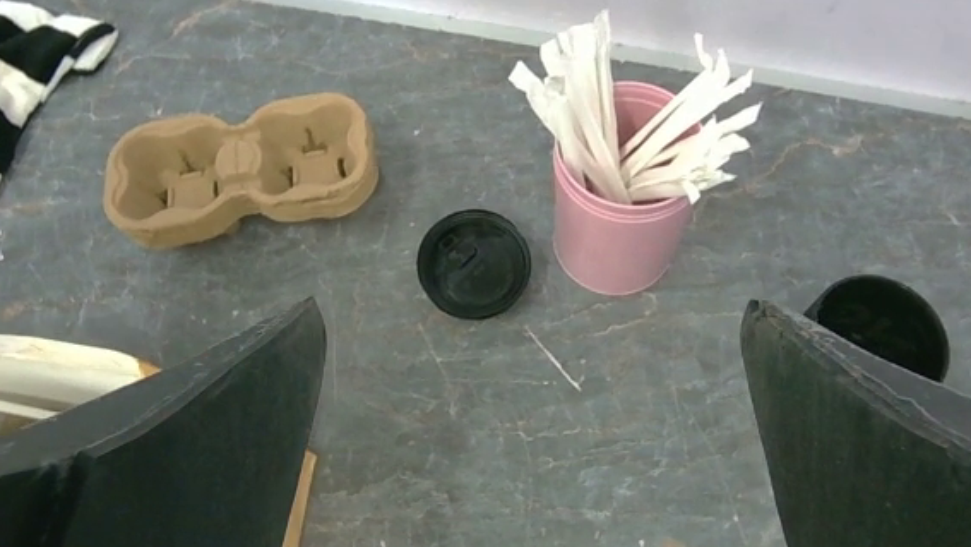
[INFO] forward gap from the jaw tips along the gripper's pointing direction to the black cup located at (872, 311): 7.6 in
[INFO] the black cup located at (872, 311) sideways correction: 8.9 in to the right
